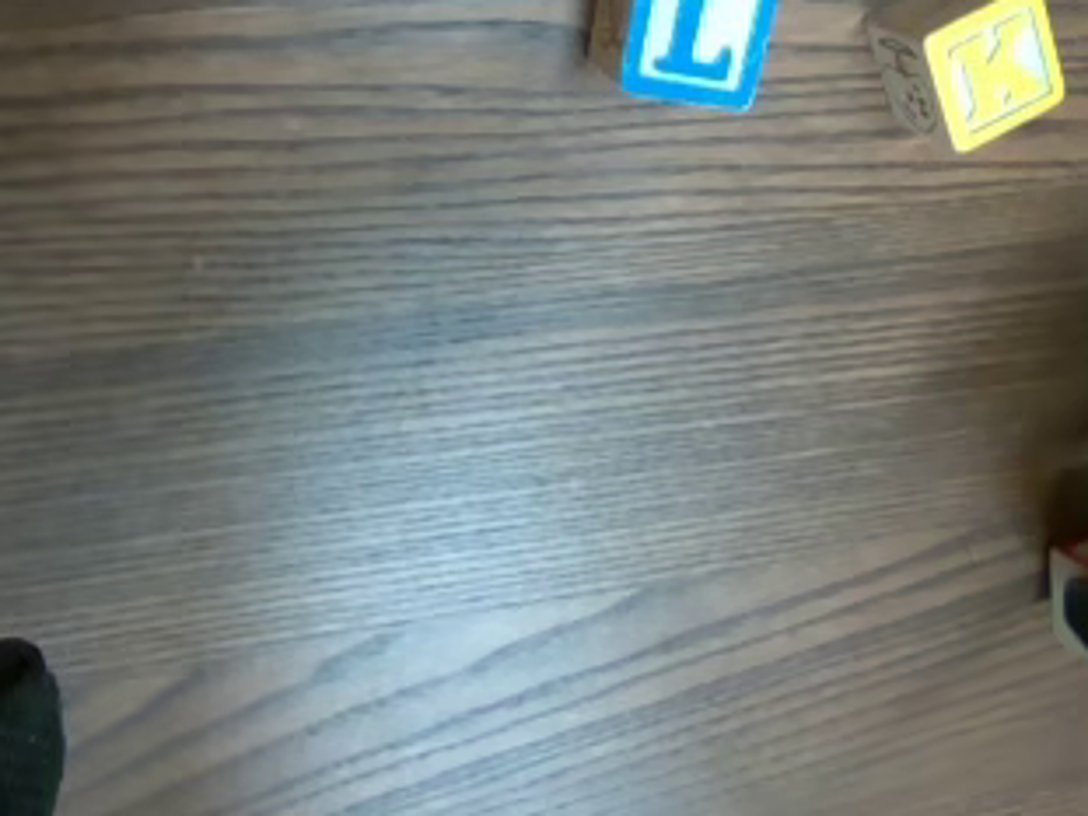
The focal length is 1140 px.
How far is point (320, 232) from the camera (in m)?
0.26
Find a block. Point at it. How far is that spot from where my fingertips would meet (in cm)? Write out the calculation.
Where the fingertips would meet: at (623, 707), depth ≈ 9.5 cm
Block: at (687, 5), depth ≈ 23.2 cm
Ahead = object depth − fingertip depth = 23.2 − 9.5 = 13.7 cm
Right of the fingertips ≈ 1.2 cm
Down from the fingertips ≈ -9.5 cm
Straight-line distance = √(ahead² + right² + down²) = √(13.7² + 1.2² + (-9.5)²) = 16.7 cm
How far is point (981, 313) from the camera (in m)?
0.32
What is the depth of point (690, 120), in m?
0.27
